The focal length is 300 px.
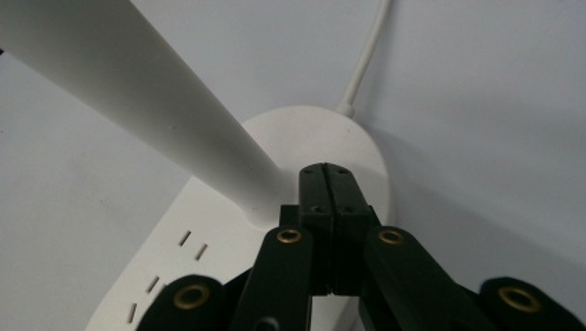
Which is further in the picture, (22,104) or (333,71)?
(22,104)

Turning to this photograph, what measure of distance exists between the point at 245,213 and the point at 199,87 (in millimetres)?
59

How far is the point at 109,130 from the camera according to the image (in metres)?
0.251

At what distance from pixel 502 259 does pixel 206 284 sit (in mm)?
113

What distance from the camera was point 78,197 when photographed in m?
0.228

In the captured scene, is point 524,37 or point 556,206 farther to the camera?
point 524,37

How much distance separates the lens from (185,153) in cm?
7.8

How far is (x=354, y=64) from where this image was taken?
182mm

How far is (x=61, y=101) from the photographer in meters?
0.308

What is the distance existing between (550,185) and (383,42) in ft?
0.377

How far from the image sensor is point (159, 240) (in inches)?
5.60

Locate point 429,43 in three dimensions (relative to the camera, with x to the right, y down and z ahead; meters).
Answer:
(0.078, -0.069, 0.170)

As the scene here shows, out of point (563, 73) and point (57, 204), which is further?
point (57, 204)

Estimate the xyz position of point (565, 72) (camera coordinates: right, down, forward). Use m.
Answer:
(0.123, -0.042, 0.135)

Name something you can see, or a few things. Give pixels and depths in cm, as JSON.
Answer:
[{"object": "stem", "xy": [140, 76], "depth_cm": 5.8}]

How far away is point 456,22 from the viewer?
0.168m

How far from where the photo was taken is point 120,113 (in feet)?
0.206

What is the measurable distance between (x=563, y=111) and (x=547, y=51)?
0.110ft
